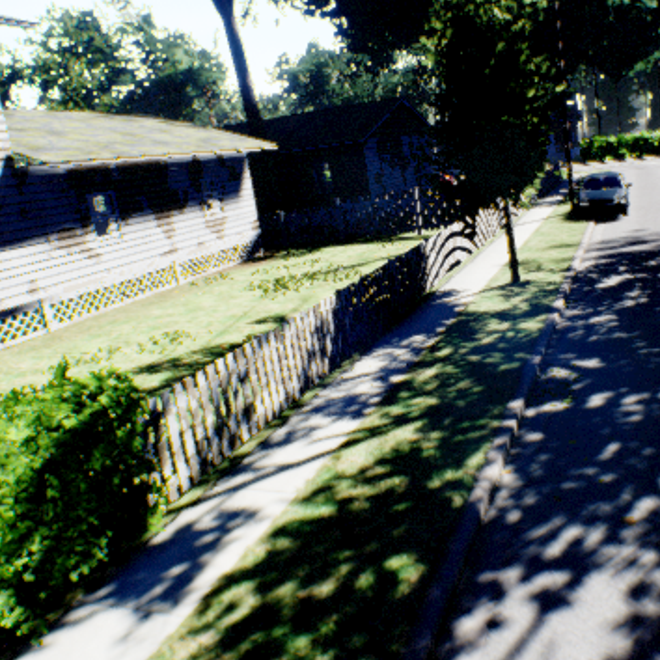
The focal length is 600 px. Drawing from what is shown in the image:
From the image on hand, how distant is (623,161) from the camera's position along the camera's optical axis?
49681 millimetres

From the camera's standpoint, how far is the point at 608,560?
5064 mm

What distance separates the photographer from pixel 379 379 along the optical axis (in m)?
9.78

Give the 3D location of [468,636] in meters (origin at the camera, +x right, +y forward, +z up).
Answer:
(1.09, 4.75, -2.28)

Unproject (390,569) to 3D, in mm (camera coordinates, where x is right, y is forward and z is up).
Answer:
(577, 5492, -2031)

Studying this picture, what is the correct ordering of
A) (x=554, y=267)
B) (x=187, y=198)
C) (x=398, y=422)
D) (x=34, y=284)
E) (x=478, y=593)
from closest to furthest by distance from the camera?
(x=478, y=593), (x=398, y=422), (x=554, y=267), (x=34, y=284), (x=187, y=198)

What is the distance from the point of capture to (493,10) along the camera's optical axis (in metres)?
11.8

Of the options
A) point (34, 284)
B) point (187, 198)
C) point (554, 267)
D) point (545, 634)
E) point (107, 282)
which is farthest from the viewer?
point (187, 198)

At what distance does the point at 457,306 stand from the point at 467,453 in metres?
6.41

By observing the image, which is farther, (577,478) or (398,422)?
(398,422)

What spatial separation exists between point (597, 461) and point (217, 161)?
67.2 ft

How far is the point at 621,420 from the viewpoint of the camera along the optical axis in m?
7.13

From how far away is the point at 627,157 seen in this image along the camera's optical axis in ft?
178

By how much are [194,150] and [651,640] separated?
788 inches

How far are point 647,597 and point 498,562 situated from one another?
126 cm

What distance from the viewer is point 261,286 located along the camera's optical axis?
19572 mm

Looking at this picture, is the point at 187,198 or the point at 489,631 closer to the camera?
the point at 489,631

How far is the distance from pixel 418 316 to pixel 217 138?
1481 cm

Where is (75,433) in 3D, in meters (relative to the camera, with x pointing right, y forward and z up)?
(-2.24, 6.13, -0.87)

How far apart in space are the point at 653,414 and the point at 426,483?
3053 mm

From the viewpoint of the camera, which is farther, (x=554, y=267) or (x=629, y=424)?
(x=554, y=267)

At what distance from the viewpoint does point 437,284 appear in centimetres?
1549

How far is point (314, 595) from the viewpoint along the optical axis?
543cm
